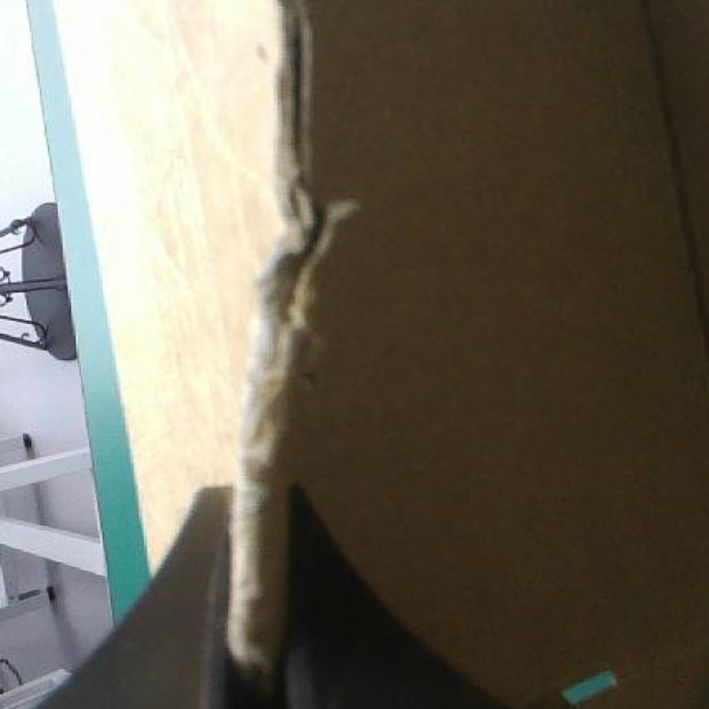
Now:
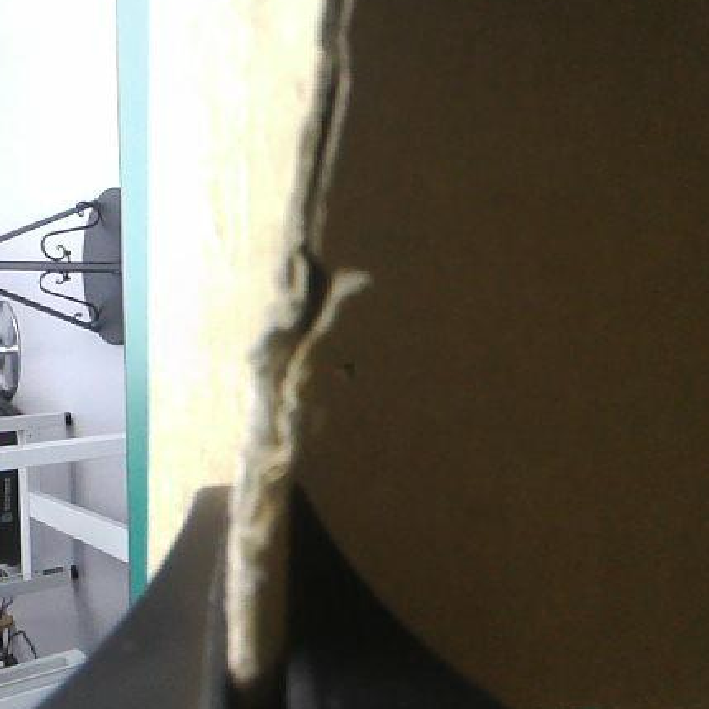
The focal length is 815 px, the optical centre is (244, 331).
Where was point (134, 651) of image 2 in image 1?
on the gripper
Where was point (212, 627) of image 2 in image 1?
on the gripper
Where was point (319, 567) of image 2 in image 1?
on the gripper
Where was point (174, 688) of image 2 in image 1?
on the gripper
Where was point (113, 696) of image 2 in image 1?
on the gripper
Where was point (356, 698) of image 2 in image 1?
on the gripper
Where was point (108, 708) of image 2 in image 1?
on the gripper
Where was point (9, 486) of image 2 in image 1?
out of view
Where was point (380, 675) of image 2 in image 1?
on the gripper
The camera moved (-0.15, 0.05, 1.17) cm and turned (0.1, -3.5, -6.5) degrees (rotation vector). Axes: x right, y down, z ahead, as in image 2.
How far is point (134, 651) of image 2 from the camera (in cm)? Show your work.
Same point in image 1: it moves with the camera, so can't triangulate
Estimated depth: about 7.6 cm
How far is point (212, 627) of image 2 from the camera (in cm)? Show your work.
Same point in image 1: it moves with the camera, so can't triangulate
Estimated depth: about 8.0 cm
